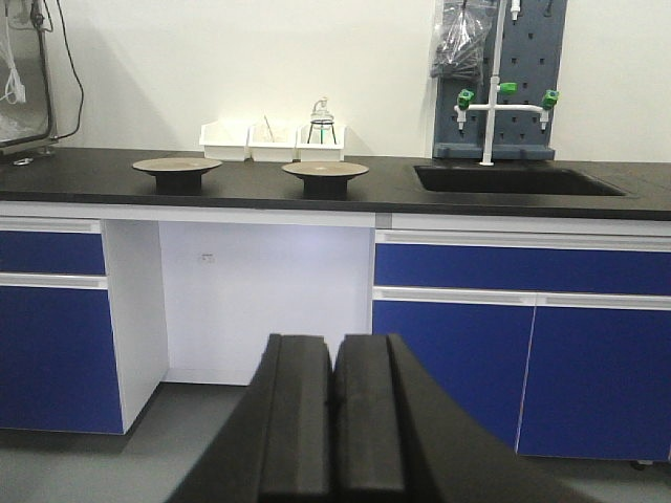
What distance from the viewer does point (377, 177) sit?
1.493m

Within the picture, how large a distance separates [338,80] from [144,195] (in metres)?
0.897

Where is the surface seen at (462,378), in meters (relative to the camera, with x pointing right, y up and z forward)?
(0.323, -0.366, 1.323)

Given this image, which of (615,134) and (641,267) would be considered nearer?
(641,267)

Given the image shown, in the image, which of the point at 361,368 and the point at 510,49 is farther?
the point at 510,49

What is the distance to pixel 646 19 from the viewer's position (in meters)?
1.752

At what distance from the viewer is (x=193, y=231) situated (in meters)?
1.640

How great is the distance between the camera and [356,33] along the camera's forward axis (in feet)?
5.884

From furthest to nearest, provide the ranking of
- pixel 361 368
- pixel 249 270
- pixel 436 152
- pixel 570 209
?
1. pixel 436 152
2. pixel 249 270
3. pixel 570 209
4. pixel 361 368

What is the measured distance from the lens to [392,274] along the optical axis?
125.8cm

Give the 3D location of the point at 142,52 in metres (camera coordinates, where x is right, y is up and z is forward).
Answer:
(-0.686, 0.647, 1.856)

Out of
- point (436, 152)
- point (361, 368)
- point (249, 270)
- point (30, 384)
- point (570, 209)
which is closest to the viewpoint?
point (361, 368)

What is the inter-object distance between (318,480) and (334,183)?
122.4 centimetres

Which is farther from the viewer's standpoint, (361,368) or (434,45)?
(434,45)

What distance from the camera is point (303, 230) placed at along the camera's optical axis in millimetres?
1618

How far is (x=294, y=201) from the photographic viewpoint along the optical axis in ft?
3.921

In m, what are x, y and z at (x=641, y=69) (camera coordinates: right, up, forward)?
(1.050, 0.569, 1.799)

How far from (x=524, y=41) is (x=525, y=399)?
45.61 inches

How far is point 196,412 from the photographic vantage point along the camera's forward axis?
1.663 metres

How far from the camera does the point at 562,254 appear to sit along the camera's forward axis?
122.2cm

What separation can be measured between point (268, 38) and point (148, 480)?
1.429 meters

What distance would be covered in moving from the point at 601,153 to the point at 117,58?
1769 mm

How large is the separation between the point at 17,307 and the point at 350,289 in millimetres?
922
